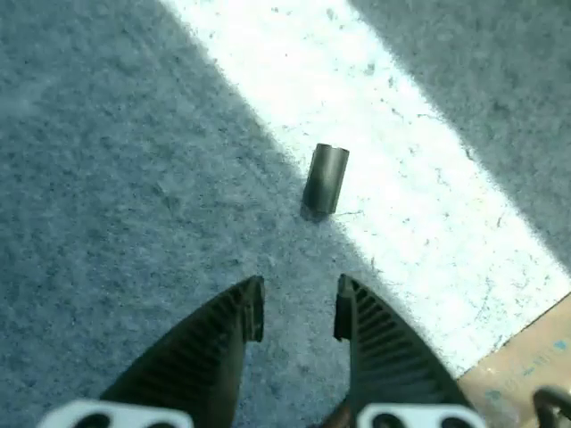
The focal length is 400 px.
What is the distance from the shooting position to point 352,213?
0.728 feet

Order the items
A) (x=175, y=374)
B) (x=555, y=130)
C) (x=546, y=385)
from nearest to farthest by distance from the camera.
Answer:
(x=175, y=374)
(x=546, y=385)
(x=555, y=130)

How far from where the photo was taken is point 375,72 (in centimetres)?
21.3

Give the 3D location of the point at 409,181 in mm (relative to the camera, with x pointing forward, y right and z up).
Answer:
(222, 62, 18)

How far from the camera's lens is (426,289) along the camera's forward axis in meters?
0.231

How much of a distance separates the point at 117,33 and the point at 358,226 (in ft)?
0.521

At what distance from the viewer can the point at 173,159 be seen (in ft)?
0.693

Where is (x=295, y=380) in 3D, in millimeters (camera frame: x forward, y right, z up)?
(233, 0, -96)

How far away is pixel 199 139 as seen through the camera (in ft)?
0.692

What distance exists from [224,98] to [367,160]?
83mm

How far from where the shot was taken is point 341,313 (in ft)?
0.389

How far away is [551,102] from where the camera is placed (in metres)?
0.222

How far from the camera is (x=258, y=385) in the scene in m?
0.232

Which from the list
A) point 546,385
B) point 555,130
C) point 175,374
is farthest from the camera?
point 555,130

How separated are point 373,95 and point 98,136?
145 mm

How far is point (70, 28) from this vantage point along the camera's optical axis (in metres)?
0.200

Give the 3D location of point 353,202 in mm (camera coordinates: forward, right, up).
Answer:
(221, 32, 6)

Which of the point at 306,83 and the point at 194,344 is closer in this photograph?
the point at 194,344

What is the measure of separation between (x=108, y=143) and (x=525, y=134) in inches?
8.81

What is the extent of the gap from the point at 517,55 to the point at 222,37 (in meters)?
0.157

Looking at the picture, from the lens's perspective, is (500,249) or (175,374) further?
(500,249)

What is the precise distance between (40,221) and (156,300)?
7.2cm

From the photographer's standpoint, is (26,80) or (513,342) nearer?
(26,80)
